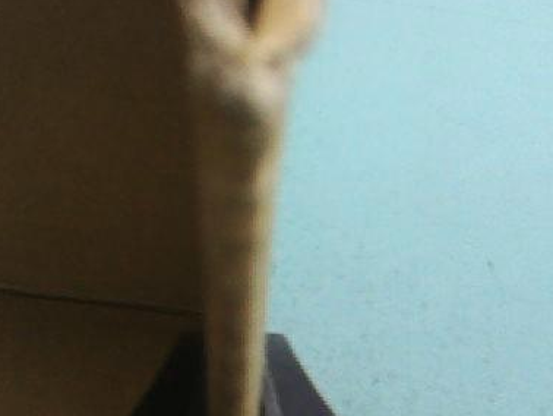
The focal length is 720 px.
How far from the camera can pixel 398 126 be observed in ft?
1.115

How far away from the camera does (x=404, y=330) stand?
274mm

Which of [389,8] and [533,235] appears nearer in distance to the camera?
[533,235]

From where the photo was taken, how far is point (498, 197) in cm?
31.9

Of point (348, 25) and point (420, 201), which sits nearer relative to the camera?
point (420, 201)

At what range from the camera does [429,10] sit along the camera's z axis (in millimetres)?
397

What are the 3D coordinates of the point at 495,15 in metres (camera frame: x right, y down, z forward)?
(0.117, -0.104, 0.399)

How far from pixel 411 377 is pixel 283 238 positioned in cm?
7.3

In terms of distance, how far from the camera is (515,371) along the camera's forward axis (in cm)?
26.8

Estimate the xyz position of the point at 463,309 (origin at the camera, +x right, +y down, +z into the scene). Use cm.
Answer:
(7.0, 3.8, 28.2)

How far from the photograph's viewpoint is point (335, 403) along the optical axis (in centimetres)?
25.3

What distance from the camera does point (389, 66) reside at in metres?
0.365

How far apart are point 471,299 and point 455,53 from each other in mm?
147

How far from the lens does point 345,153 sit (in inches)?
12.84

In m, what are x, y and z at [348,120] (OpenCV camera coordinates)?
(0.034, -0.041, 0.339)

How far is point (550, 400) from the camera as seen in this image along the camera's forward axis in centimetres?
26.2

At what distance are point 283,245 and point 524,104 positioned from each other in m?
0.147

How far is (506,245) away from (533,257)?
1.1cm

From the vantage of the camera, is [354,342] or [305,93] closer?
[354,342]

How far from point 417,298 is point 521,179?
8.3cm

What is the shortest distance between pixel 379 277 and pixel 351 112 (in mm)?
92
